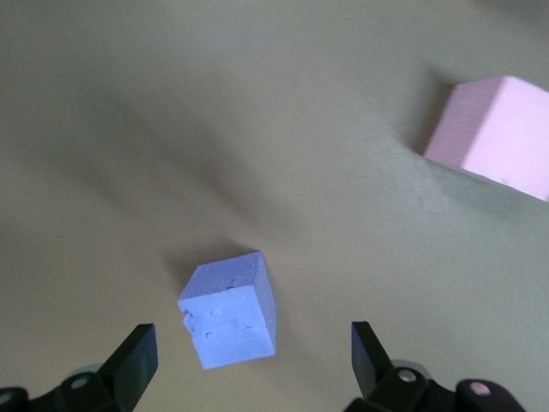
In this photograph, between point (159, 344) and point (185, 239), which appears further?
point (159, 344)

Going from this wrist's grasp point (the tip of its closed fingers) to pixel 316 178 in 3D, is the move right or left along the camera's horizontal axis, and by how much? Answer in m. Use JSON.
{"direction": "right", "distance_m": 0.044}

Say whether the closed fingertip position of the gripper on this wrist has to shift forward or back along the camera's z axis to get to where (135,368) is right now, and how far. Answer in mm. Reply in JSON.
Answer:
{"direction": "back", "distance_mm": 38}

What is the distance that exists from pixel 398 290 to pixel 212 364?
17.0 cm

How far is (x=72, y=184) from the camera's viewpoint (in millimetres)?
277

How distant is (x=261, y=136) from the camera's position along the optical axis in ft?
0.86

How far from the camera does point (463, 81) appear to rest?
0.25 meters

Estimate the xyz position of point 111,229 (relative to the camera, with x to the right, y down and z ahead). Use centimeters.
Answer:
(-14.3, 1.9, 28.7)

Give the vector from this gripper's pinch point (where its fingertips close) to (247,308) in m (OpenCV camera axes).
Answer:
(-0.010, 0.013, 0.076)

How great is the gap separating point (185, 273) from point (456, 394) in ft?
0.79

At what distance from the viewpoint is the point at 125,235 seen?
0.29 m

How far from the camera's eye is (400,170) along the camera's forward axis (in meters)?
0.27

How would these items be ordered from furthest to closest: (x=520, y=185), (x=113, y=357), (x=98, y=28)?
1. (x=98, y=28)
2. (x=520, y=185)
3. (x=113, y=357)

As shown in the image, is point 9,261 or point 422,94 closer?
point 422,94

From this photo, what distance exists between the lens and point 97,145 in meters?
0.27

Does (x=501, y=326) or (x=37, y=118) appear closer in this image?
(x=37, y=118)

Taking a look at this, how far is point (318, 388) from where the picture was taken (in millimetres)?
325

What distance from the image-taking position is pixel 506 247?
0.925 feet

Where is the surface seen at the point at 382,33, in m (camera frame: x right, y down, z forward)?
(0.078, -0.128, 0.242)

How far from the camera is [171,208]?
28.1 cm

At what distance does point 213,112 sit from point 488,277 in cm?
27.4

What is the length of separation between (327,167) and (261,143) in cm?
5.7

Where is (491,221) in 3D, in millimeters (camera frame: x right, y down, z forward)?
(180, 12, 277)

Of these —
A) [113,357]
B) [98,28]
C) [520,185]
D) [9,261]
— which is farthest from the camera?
[9,261]

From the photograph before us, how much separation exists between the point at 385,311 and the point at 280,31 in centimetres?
25.0

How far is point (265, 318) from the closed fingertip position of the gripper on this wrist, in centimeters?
8.4

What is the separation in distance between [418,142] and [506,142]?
6.7cm
